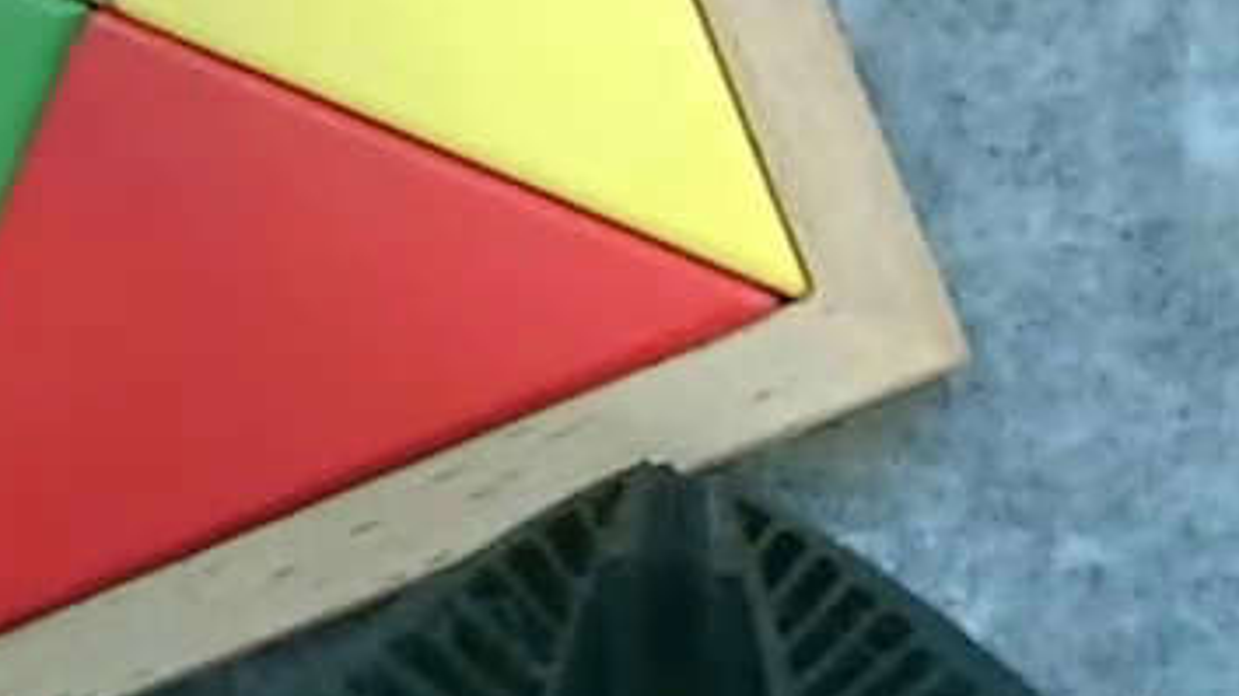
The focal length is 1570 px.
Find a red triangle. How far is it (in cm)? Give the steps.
Location: (239, 302)
Opposite edges: (88, 27), (287, 509)
Apparent span = √((287 - 88)² + (509 - 27)²) = 521 px
Actual span ≈ 4.7 cm
Distance = focal length × actual span / apparent span = 1570 × 4.7 / 521 = 14.2 cm
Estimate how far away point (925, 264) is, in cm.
13.1
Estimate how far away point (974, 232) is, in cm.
13.6
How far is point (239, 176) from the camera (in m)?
0.138
